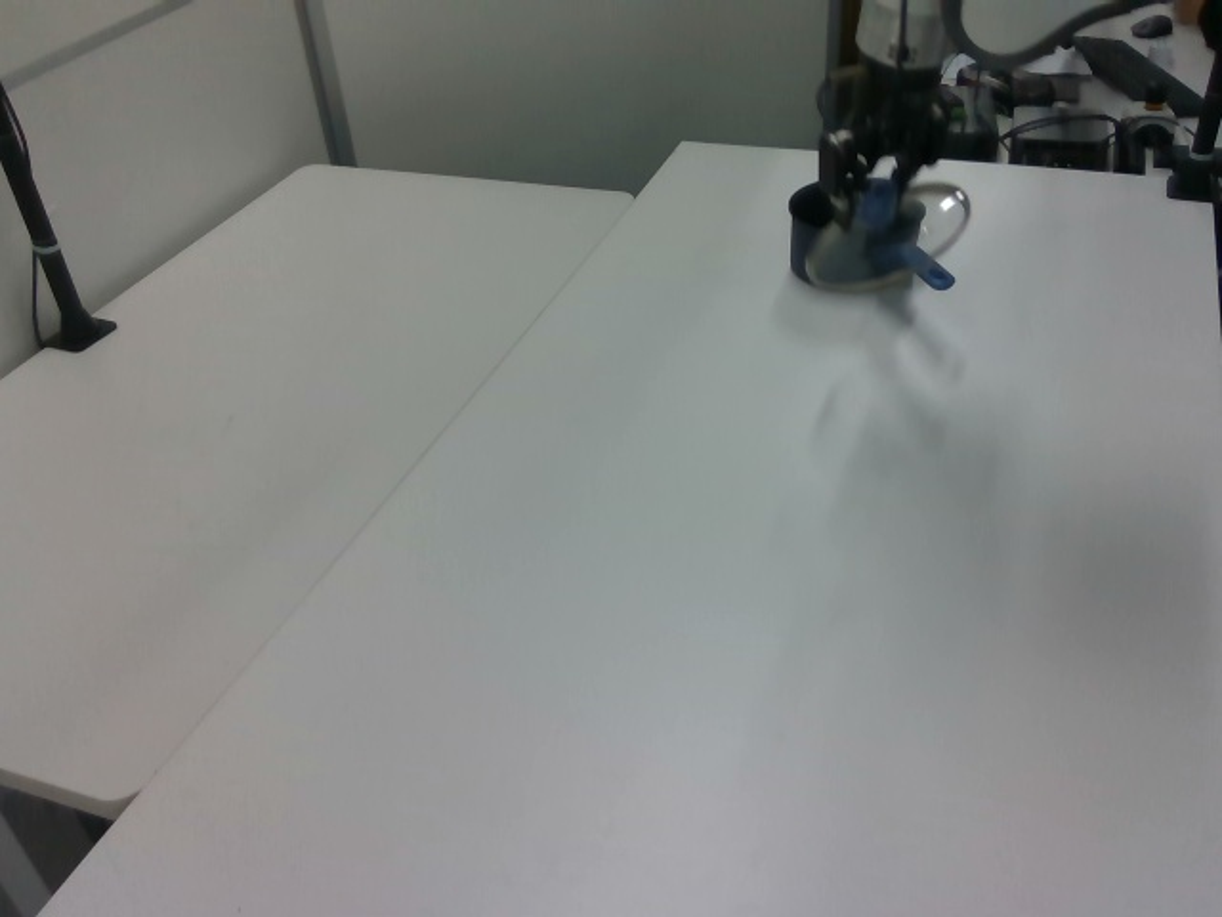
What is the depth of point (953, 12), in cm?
89.3
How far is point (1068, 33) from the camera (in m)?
0.875
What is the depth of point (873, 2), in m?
1.003
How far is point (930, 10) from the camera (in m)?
0.984
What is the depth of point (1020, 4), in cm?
86.1
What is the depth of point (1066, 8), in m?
0.858
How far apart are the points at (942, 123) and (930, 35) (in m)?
0.144
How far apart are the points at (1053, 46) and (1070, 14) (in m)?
0.030
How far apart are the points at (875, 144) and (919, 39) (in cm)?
11.8
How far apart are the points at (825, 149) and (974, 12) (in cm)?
23.5
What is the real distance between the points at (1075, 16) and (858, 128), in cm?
25.1
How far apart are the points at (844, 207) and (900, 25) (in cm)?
19.8
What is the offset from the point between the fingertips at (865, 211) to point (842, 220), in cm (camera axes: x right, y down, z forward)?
-2.7, 1.3, -1.8
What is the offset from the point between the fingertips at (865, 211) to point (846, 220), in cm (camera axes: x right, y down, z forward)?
-2.4, 1.4, -2.2
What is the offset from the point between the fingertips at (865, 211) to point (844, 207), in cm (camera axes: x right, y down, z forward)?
-2.7, 0.3, -3.0
